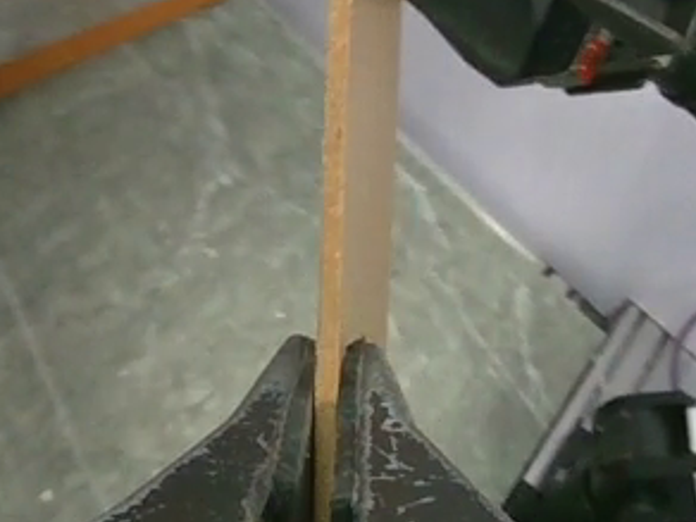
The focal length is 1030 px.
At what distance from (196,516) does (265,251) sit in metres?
0.705

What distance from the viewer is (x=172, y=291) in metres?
0.720

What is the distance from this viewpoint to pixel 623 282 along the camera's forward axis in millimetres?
973

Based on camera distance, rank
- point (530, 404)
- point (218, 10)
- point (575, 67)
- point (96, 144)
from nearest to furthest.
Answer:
point (575, 67) < point (96, 144) < point (530, 404) < point (218, 10)

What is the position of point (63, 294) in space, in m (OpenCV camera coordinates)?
(-0.184, 0.021, 0.674)

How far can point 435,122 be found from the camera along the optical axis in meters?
0.988

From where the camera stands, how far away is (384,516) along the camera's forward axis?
0.084 metres

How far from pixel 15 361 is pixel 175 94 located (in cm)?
29.1

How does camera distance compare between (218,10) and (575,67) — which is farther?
(218,10)

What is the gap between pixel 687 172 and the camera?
0.888m

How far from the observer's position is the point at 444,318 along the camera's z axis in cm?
84.1

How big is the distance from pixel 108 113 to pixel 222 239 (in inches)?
5.25

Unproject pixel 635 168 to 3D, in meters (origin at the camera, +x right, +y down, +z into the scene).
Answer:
(0.256, -0.083, 0.908)

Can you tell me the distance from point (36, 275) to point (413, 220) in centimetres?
34.2

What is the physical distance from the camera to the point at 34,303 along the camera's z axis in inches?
25.94

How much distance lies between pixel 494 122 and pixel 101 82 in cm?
36.3

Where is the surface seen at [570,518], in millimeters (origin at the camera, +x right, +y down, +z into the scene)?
(154, 177, 709)

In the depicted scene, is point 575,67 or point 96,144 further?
point 96,144

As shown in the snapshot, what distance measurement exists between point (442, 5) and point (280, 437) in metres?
0.354

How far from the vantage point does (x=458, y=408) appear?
790 mm

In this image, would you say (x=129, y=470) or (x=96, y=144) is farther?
(x=96, y=144)

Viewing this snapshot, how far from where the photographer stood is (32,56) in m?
0.758

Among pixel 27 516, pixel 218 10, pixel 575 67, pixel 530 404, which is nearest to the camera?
pixel 575 67
